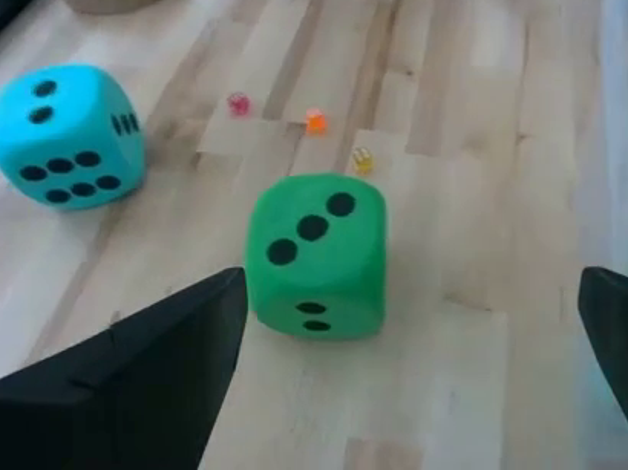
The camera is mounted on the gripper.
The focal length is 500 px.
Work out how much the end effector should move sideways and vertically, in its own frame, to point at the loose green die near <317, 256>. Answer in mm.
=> 40mm to the left and 64mm down
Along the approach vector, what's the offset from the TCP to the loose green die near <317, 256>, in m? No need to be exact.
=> 0.14m
